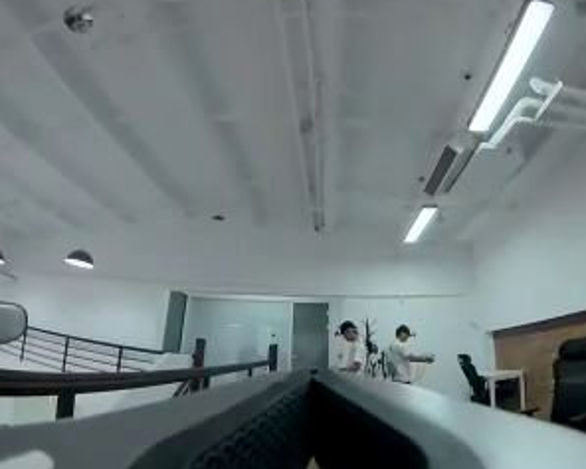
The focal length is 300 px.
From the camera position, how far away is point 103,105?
286.0cm

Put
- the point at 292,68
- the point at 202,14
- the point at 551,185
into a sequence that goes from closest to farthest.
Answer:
the point at 202,14, the point at 292,68, the point at 551,185

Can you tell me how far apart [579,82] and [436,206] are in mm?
1965

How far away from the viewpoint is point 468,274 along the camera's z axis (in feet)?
15.122

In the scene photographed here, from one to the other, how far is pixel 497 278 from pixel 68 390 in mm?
4851

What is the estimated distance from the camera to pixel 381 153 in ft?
10.718

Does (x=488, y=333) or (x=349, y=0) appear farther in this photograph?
(x=488, y=333)

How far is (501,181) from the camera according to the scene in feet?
8.771

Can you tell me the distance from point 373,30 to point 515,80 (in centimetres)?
108.1

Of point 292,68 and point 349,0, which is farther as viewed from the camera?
point 292,68

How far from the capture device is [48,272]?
5.626m

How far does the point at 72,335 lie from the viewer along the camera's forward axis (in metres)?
5.059

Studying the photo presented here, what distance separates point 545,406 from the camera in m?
2.588

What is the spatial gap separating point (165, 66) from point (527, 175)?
4008 mm

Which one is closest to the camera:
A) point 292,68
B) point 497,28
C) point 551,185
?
point 497,28

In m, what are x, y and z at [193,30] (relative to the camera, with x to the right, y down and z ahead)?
(-0.823, -1.616, 2.053)

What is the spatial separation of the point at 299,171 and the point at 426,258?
8.920 ft

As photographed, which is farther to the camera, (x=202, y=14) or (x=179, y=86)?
(x=179, y=86)

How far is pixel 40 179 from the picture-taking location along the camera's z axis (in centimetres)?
413.1

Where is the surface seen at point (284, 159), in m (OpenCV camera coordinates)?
(-0.117, -0.936, 3.644)

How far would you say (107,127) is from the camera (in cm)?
302.7

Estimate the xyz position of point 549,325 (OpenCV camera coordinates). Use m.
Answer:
(2.988, 1.109, 2.734)

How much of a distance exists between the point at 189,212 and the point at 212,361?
121.14 inches
